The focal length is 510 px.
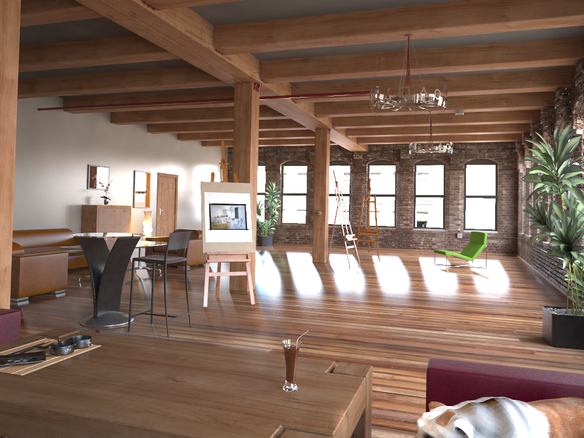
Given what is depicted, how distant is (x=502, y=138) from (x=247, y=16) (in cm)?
957

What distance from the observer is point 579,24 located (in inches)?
197

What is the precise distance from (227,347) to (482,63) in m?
4.69

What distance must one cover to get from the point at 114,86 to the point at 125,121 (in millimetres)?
3535

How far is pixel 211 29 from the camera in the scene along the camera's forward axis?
5.98 m

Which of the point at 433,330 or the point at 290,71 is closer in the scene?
the point at 433,330

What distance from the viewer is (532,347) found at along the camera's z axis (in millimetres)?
4675

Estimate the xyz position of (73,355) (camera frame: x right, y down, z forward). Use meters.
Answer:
(-0.99, 0.72, 2.28)

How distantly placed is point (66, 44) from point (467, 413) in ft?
22.2

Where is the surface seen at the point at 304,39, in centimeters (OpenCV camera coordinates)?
(14, -175, 565)

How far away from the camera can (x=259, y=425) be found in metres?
1.60

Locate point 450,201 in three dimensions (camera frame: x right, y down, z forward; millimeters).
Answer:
(4822, 181, 15337)

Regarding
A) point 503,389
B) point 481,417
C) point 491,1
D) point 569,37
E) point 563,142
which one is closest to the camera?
point 481,417

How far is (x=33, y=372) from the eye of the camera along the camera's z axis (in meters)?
2.05

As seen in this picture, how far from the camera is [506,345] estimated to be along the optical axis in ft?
15.5

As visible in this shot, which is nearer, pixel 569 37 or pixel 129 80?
pixel 569 37

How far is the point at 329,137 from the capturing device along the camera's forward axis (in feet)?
38.7

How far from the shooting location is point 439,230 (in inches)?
606

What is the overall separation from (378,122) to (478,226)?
5987 mm

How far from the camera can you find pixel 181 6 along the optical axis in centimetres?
478

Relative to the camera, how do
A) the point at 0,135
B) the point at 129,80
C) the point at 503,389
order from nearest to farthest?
the point at 503,389 < the point at 0,135 < the point at 129,80

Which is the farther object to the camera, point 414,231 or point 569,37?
point 414,231

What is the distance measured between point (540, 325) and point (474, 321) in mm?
697
